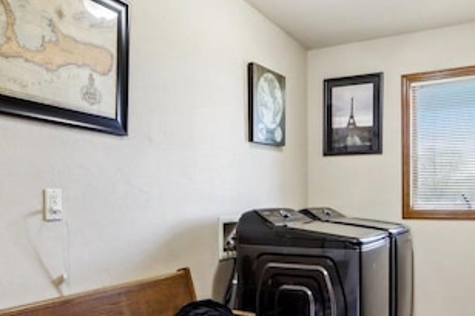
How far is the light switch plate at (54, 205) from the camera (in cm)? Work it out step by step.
Edges: (52, 188), (53, 221)
Physical span ~ 12.5 cm
Span in the image = sqrt((53 - 52)**2 + (221 - 188)**2) = 33 px
Focal length ~ 450 px
Distance from the camera = focal length * physical span / span in the image = 450 * 12.5 / 33 = 170.5 cm
